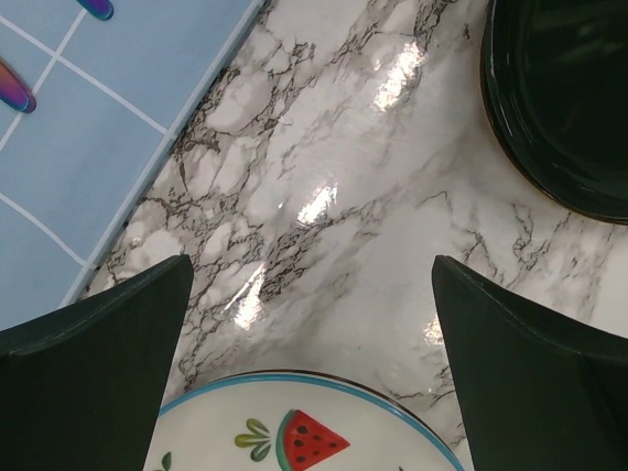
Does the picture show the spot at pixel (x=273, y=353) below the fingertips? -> Yes
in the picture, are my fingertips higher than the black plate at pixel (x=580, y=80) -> No
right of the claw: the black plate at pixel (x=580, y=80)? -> Yes
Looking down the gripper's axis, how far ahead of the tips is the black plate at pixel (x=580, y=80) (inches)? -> 4.0 in
